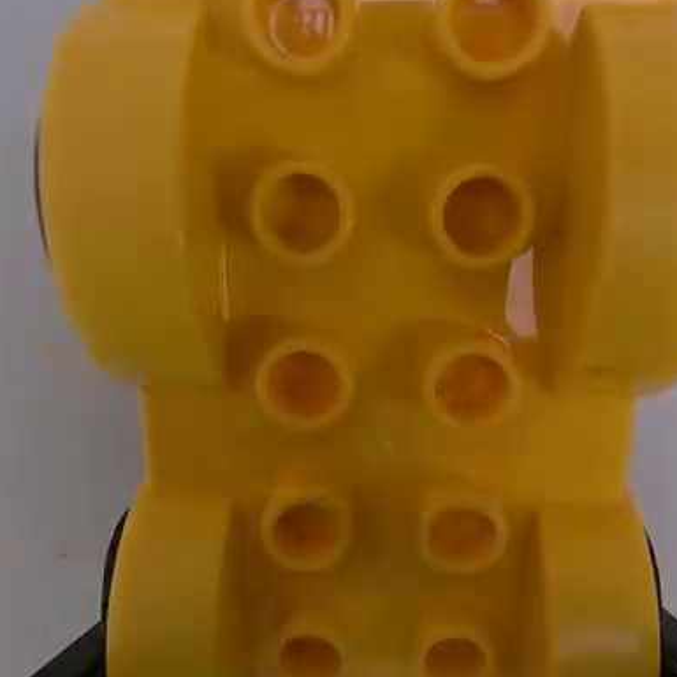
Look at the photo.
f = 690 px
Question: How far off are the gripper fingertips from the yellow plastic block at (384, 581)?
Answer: Close to 22 millimeters.

